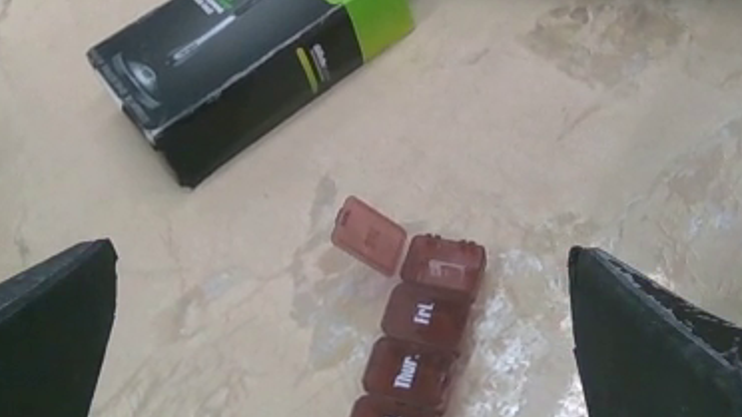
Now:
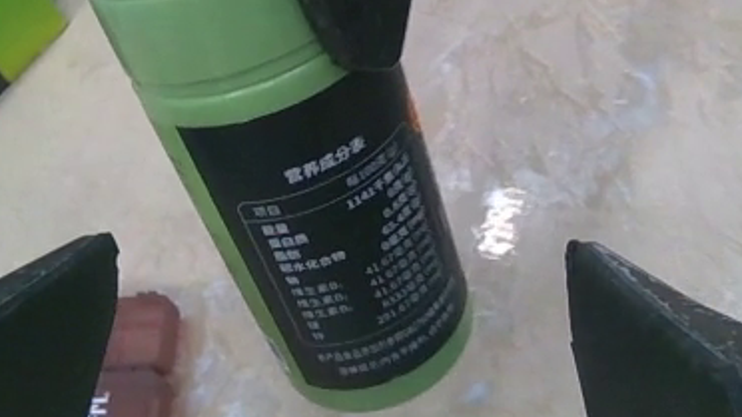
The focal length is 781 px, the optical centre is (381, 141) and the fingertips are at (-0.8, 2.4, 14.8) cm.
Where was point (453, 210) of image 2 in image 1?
[713, 242]
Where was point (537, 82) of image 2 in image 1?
out of view
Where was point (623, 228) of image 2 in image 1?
out of view
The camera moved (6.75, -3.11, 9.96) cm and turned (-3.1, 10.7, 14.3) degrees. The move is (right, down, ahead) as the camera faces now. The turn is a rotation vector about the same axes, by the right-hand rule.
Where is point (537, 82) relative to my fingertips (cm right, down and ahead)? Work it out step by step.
Same point in image 1: out of view, so can't triangulate
Depth ≈ 33.2 cm
Right of the camera = (x − centre x) × depth / focal length = (537 − 381) × 33.2 / 781 = 6.6 cm
Down from the camera = (y − centre y) × depth / focal length = (82 − 141) × 33.2 / 781 = -2.5 cm
From the fingertips = (right, down, depth) − fingertips = (6.6, -2.5, 33.2) − (-0.8, 2.4, 14.8) = (7.4, -4.9, 18.4) cm
If I closed now, would that point be between the fingertips? no
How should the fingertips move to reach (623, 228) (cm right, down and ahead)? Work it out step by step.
Same point in image 1: out of view, so can't triangulate
Depth ≈ 29.3 cm
Right of the camera = (x − centre x) × depth / focal length = (623 − 381) × 29.3 / 781 = 9.1 cm
Down from the camera = (y − centre y) × depth / focal length = (228 − 141) × 29.3 / 781 = 3.3 cm
From the fingertips = (right, down, depth) − fingertips = (9.1, 3.3, 29.3) − (-0.8, 2.4, 14.8) = (9.9, 0.9, 14.5) cm
If I closed now, would that point be between the fingertips? no
